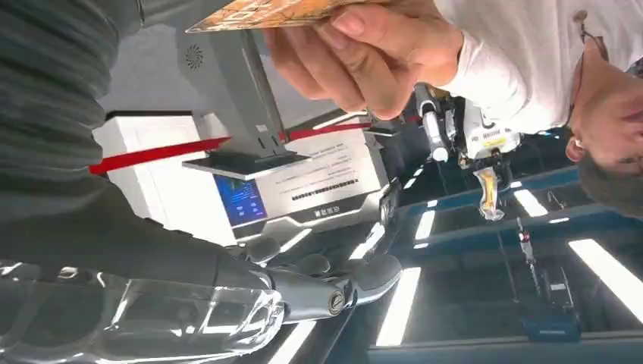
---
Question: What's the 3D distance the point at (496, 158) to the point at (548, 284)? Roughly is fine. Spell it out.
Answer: Seventy-four centimetres.

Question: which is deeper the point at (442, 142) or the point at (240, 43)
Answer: The point at (442, 142).

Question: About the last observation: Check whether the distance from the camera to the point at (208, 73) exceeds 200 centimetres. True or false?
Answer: False.

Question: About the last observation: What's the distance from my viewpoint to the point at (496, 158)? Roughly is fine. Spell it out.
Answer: One hundred ninety centimetres.

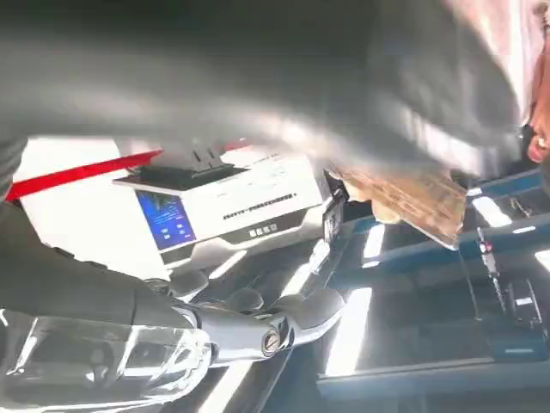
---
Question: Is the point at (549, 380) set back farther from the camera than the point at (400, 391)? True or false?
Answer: False.

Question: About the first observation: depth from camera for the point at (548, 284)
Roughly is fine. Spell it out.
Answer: One hundred seventy-three centimetres.

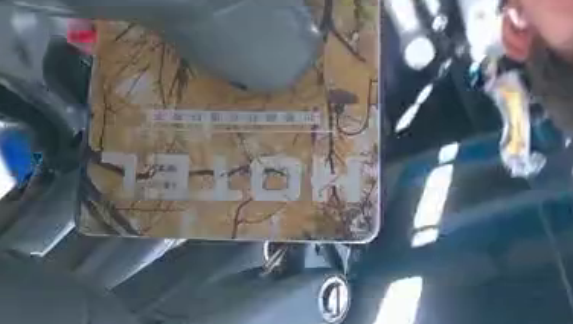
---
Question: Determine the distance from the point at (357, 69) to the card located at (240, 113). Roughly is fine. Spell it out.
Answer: Two centimetres.

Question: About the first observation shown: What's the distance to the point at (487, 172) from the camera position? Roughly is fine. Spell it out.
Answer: One hundred eighty-five centimetres.

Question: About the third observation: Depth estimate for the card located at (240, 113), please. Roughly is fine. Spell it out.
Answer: Twelve centimetres.

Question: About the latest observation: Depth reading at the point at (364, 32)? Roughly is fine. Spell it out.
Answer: Twelve centimetres.

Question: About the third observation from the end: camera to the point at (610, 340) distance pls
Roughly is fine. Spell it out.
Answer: One hundred sixty-three centimetres.

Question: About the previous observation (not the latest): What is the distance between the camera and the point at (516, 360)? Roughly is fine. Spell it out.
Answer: One hundred eighty-eight centimetres.

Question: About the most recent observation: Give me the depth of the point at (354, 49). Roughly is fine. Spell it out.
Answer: Twelve centimetres.

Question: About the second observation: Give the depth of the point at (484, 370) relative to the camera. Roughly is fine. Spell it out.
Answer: One hundred ninety-four centimetres.

